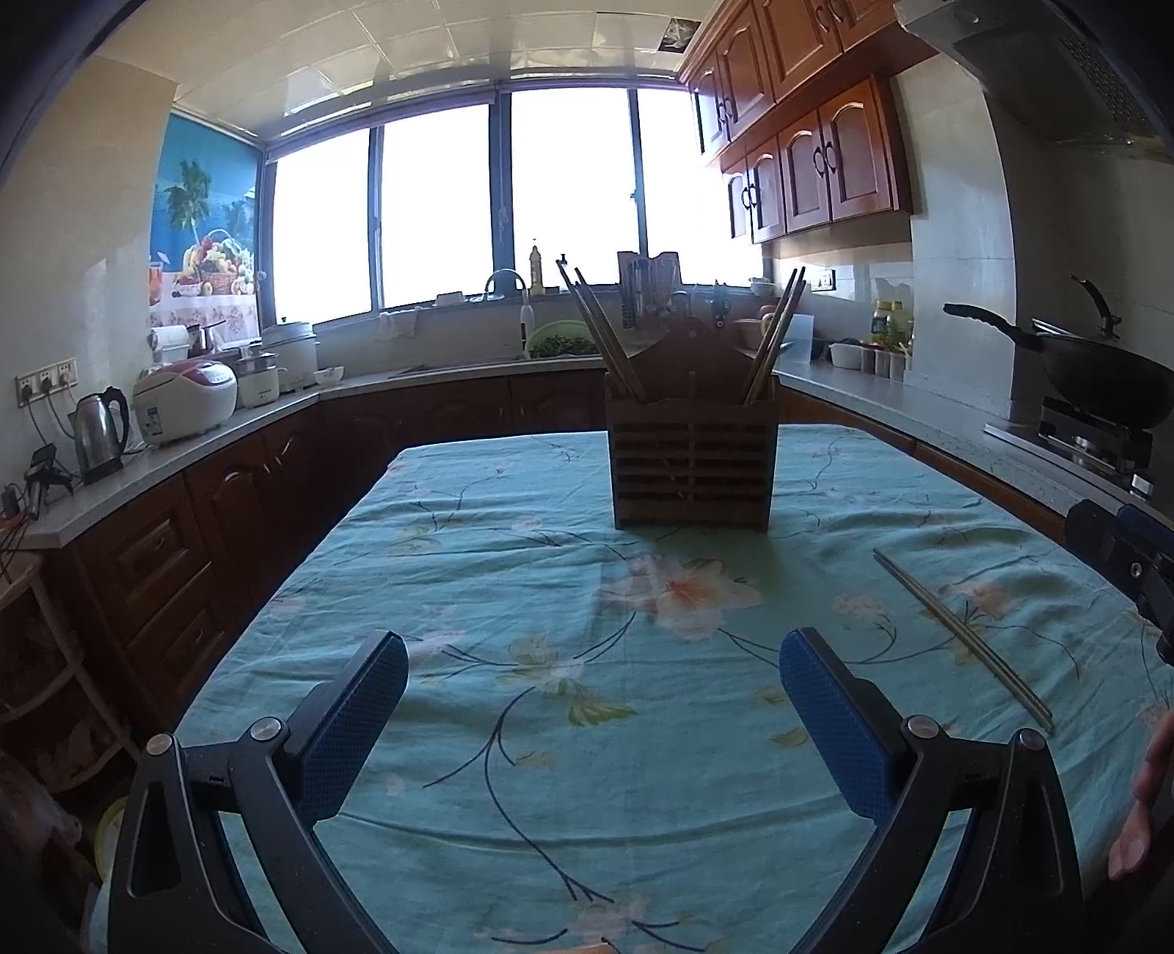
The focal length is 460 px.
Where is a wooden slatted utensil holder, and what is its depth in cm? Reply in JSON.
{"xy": [690, 452], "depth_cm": 37.2}
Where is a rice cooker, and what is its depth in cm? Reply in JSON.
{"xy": [295, 343], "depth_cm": 132.6}
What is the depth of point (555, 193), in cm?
168.4
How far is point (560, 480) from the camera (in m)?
0.523
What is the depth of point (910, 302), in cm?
107.9
